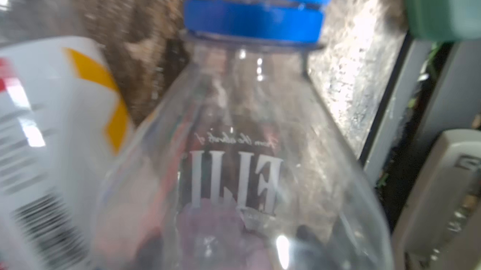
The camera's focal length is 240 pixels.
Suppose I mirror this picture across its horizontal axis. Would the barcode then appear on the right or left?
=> left
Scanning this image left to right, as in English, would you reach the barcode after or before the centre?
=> before
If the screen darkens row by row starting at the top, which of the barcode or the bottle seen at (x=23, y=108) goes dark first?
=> the bottle
